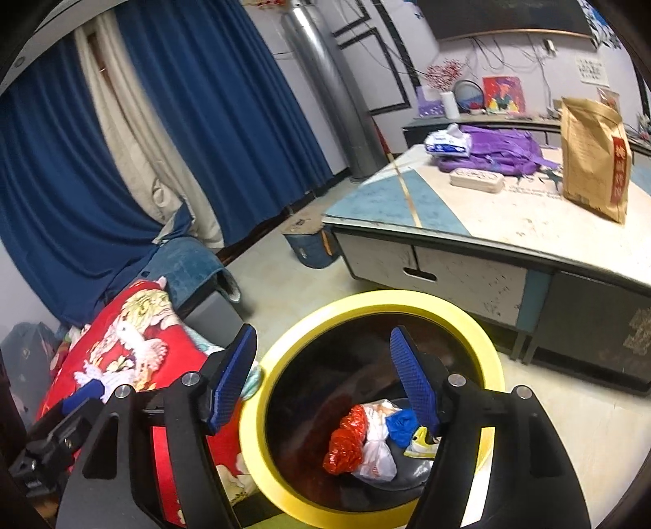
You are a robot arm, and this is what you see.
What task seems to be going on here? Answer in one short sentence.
The gripper seems to be putting items into a round bin or taking them out.

How much greater is the camera distance to pixel (496,111) than to the spot located at (509,228)?
73.2 centimeters

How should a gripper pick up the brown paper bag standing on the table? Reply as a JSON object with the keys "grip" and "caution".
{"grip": "close gently on the folded top or across the sides", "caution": "keep it upright and avoid squeezing hard, as the paper may crush or tear"}

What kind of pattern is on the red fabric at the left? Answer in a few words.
Large pale floral-looking shapes

